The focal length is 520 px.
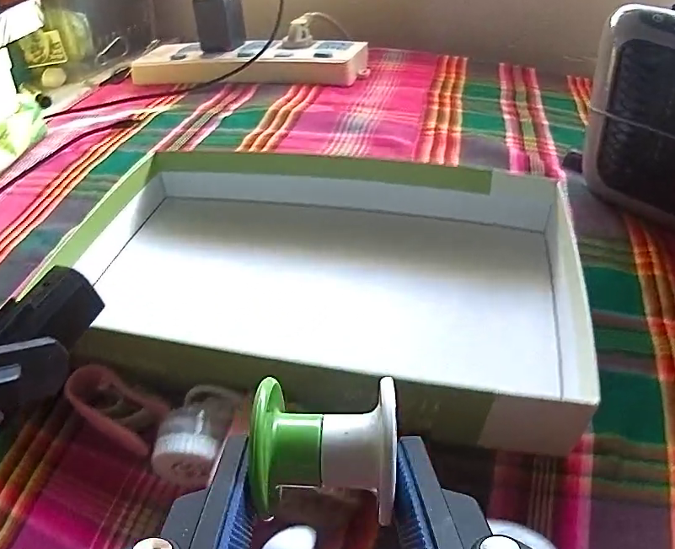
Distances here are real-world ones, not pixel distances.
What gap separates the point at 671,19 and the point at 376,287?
229mm

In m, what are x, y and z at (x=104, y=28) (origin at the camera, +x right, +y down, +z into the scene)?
(-0.305, -0.335, 0.587)

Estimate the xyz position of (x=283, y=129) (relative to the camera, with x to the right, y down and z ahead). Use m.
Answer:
(-0.041, -0.114, 0.394)

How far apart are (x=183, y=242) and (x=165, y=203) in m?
0.048

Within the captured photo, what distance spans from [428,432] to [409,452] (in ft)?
0.248

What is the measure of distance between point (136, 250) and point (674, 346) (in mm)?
291

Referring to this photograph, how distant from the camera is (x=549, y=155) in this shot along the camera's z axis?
0.359 metres

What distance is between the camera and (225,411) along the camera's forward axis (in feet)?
0.575

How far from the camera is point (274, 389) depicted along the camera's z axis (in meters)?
0.110

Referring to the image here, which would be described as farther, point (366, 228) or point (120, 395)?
point (366, 228)

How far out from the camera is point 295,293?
24.8cm

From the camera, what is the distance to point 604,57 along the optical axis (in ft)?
0.863

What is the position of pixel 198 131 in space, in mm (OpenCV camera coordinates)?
(-112, -119, 404)

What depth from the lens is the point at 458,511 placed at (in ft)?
0.274

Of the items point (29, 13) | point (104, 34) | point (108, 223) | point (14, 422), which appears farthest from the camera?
point (104, 34)

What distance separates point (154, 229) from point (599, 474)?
10.43 inches

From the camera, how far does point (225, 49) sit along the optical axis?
0.503 meters

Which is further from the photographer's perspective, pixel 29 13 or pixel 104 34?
pixel 104 34

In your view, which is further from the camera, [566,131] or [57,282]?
[566,131]

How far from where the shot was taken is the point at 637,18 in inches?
9.17

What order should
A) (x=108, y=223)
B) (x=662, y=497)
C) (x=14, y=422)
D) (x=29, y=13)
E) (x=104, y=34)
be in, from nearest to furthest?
(x=662, y=497) → (x=14, y=422) → (x=108, y=223) → (x=29, y=13) → (x=104, y=34)

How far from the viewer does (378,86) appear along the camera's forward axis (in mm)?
467

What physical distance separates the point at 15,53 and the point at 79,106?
21.9cm
